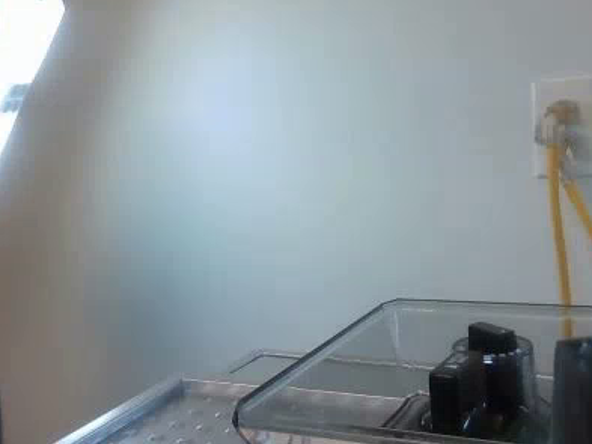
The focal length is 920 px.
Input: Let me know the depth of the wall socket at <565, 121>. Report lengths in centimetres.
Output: around 113.0 cm
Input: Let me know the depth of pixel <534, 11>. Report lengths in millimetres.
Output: around 1135 mm
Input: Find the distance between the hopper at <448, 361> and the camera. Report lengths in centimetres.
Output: around 36.8 cm
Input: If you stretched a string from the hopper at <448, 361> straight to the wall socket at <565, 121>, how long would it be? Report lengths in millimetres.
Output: around 827 mm
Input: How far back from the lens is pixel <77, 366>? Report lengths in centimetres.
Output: around 152.6 cm
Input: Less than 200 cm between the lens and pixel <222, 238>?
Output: yes
